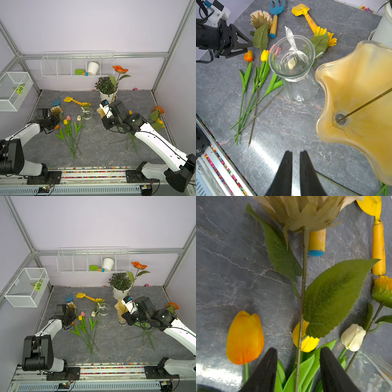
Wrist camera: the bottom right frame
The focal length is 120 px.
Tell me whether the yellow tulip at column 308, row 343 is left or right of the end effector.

Right.

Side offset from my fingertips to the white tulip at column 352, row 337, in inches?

3.9 in right.

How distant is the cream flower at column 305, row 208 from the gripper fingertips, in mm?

Roughly 108 mm.

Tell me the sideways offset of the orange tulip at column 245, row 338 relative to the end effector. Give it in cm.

4.7 cm left.

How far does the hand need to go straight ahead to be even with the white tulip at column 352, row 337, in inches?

Roughly 3.2 in.

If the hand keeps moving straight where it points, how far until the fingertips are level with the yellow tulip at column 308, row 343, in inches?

Roughly 1.4 in.

